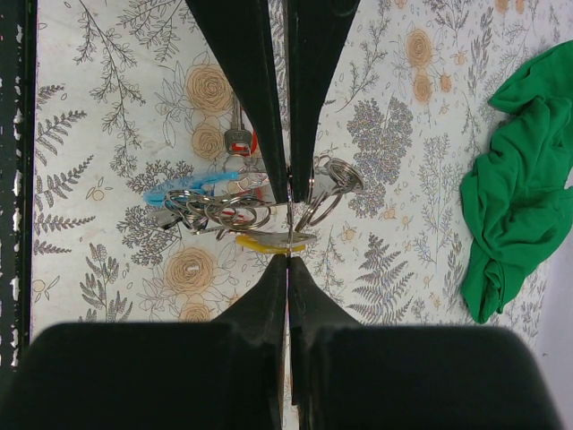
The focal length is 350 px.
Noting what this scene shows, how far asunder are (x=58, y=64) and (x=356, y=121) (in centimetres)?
24.7

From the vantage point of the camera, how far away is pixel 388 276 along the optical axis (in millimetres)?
395

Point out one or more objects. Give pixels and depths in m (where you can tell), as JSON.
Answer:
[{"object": "keyring", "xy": [224, 210]}, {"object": "red-tagged key", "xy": [240, 139], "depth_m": 0.287}, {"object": "light blue tag", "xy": [188, 185]}]

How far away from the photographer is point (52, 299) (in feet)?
0.79

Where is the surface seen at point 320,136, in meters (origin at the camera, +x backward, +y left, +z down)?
(-0.327, -0.028, -0.077)

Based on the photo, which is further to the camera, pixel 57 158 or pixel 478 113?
pixel 478 113

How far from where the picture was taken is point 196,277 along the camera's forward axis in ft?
0.95

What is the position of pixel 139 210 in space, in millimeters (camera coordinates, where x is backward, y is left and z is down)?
(-260, 112, -7)

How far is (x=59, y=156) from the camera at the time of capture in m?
0.23

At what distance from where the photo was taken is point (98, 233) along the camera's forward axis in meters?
0.25

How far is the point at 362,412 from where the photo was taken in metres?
0.03

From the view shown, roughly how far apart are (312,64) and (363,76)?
0.892 ft

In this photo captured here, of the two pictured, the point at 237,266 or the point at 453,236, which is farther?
the point at 453,236

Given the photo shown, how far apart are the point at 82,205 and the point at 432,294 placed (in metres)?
0.39

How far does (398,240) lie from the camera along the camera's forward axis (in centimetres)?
39.5

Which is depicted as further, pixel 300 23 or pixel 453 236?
pixel 453 236

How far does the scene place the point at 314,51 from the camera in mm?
93

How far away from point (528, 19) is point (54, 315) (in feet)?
2.03
